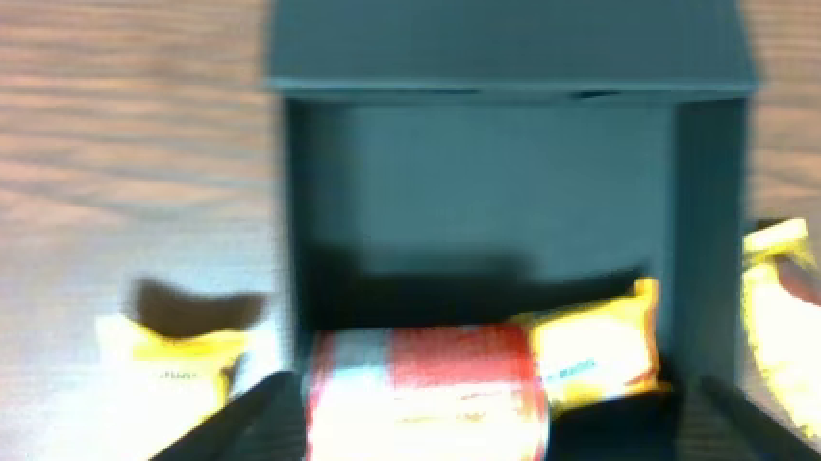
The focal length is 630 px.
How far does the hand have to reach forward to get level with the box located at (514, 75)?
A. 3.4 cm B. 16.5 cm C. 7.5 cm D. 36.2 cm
B.
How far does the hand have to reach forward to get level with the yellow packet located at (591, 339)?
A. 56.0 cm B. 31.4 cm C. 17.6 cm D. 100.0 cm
C.
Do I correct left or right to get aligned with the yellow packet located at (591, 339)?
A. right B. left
A.
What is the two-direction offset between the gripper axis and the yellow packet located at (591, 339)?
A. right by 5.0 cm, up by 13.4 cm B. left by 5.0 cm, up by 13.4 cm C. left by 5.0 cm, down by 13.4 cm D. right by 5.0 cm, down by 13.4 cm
D.
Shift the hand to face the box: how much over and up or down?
Right by 0.9 cm, up by 0.4 cm.
